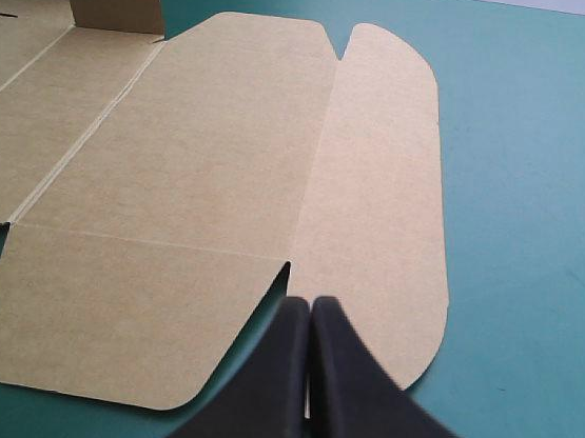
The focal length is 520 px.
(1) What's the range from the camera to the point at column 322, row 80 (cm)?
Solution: 50.6cm
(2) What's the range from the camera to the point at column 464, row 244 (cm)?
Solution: 36.0cm
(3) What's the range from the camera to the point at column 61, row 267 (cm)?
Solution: 32.3cm
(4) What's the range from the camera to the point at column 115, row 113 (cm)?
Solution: 44.2cm
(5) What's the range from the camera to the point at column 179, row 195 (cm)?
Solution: 37.6cm
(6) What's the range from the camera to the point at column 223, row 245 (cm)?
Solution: 34.4cm
